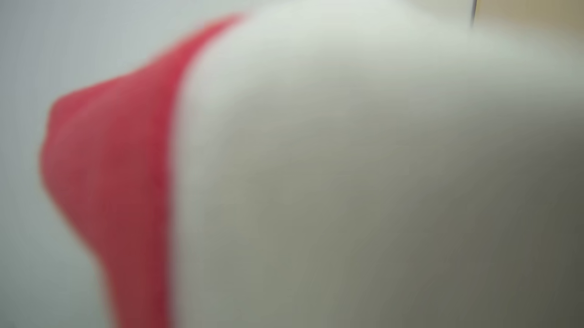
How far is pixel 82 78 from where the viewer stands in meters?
0.37
